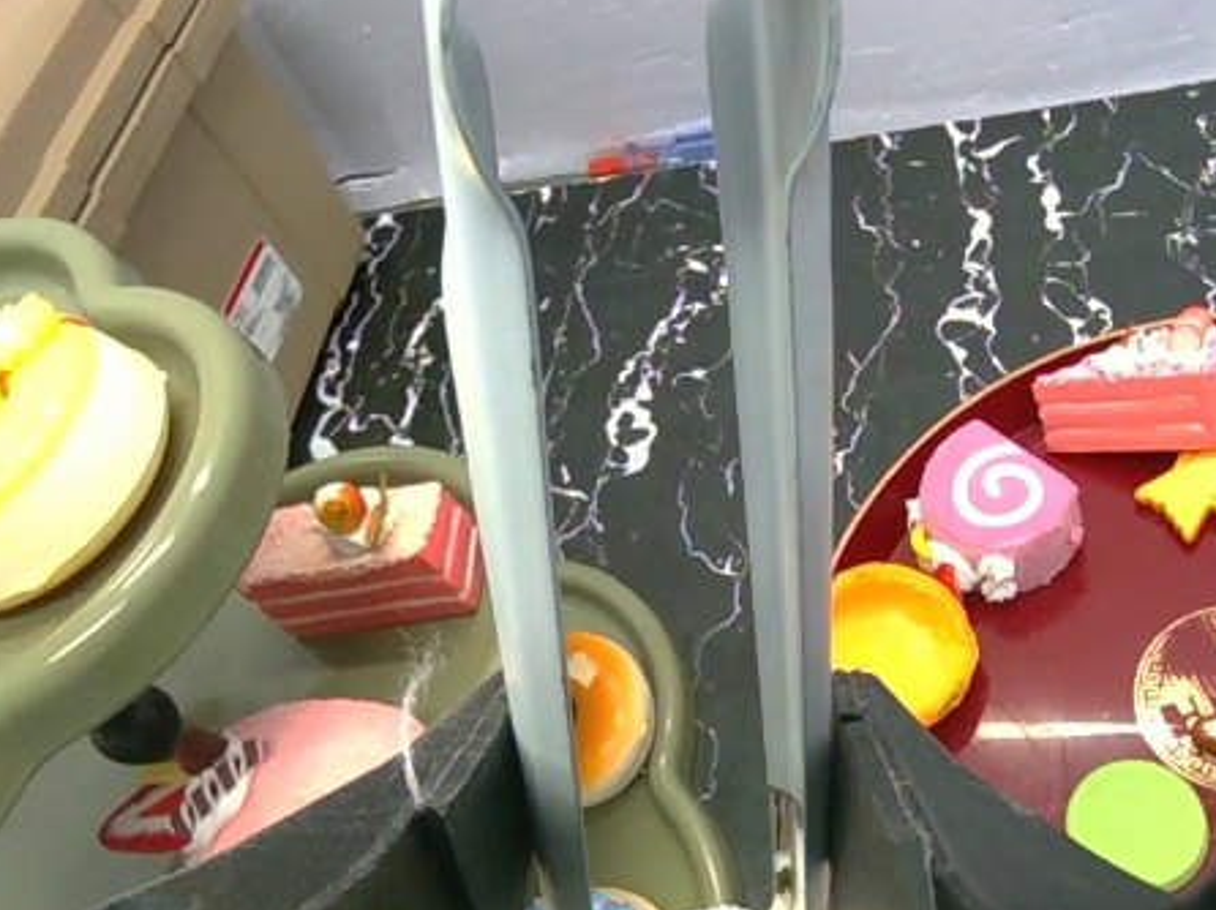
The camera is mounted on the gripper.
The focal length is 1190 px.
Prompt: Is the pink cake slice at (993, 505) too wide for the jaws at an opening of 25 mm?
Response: yes

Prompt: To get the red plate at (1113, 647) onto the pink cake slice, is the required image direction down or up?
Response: up

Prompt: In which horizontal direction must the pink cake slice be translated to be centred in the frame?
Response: left

